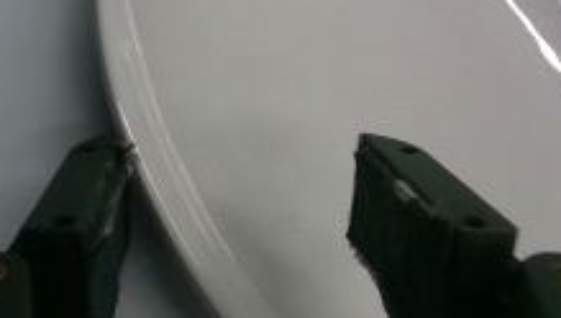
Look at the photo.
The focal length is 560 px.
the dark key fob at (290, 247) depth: No dark key fob visible
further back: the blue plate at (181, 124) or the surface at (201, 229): No blue plate visible
